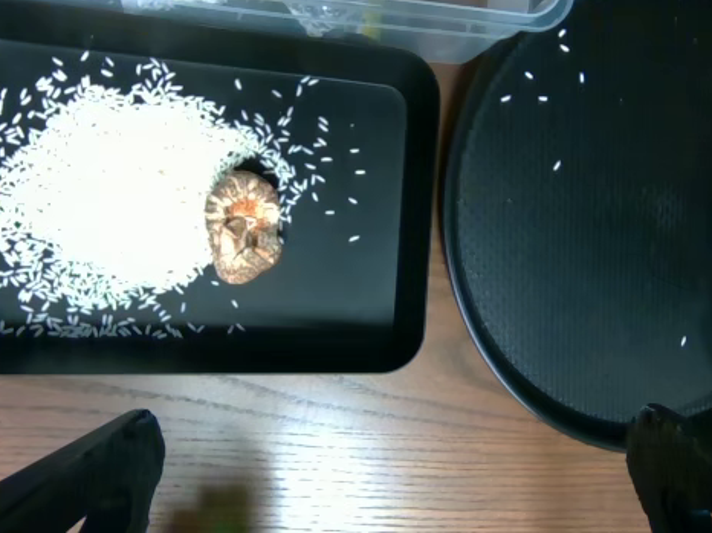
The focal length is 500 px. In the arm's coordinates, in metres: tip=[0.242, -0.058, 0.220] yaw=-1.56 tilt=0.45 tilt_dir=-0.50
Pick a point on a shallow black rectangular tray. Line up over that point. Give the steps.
Shallow black rectangular tray: pixel (333, 309)
Spot straight below the gripper: (312, 285)
Offset right in the picture ~ 0.013 m
Offset up in the picture ~ -0.015 m
Picture right, in the arm's axes = (cos(yaw), sin(yaw)) = (cos(-1.56), sin(-1.56)) = (0.011, -1.000)
Picture up, in the arm's axes = (-sin(yaw), cos(yaw)) = (1.000, 0.011)
Move = offset right * picture right + offset up * picture up = 0.013 * (0.011, -1.000) + (-0.015) * (1.000, 0.011) = (-0.015, -0.013) m
Target = tip + move = (0.242, -0.058) + (-0.015, -0.013) = (0.227, -0.071) m
Length of the move = sqrt((-0.015)**2 + (-0.013)**2) = 0.01985 m
Lined up already (within 0.02 m)? 0.01985 < 0.02, so yes
